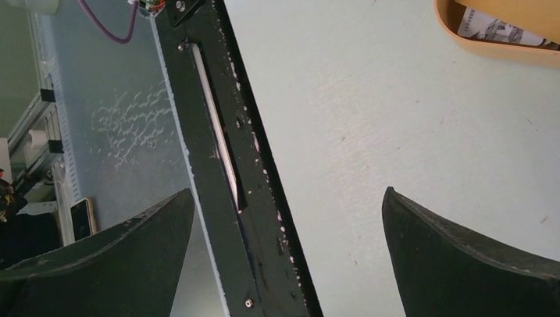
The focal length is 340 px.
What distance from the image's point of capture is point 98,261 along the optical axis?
7.7 centimetres

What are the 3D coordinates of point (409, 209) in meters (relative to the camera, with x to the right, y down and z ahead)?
(0.046, 0.018, 0.117)

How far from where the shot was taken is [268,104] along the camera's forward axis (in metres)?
0.38

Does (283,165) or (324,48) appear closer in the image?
(324,48)

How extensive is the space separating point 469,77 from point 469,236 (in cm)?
20.9

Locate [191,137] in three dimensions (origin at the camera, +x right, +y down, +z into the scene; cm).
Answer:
(-11.8, -2.8, 45.7)

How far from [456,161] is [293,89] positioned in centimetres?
17.8

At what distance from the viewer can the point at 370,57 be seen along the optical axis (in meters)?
0.31

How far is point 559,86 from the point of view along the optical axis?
0.22m

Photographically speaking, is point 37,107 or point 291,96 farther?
point 37,107

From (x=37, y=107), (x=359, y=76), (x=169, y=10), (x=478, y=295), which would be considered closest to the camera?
(x=478, y=295)

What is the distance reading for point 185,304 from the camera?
0.47 meters

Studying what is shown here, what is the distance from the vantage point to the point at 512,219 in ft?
0.79

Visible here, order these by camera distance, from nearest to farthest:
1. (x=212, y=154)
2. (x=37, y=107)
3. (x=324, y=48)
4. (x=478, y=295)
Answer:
1. (x=478, y=295)
2. (x=324, y=48)
3. (x=212, y=154)
4. (x=37, y=107)

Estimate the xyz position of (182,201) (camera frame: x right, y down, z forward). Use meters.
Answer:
(-0.039, 0.017, 0.136)

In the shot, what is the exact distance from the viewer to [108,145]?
60.2cm

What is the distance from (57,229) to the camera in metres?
0.78

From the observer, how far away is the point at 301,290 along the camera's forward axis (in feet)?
1.15

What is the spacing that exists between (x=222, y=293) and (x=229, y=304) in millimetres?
17

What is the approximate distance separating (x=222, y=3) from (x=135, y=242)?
0.41 meters

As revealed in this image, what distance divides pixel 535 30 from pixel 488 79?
1.82 inches

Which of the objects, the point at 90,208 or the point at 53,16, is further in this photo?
the point at 53,16

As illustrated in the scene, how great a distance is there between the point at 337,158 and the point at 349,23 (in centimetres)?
13.1
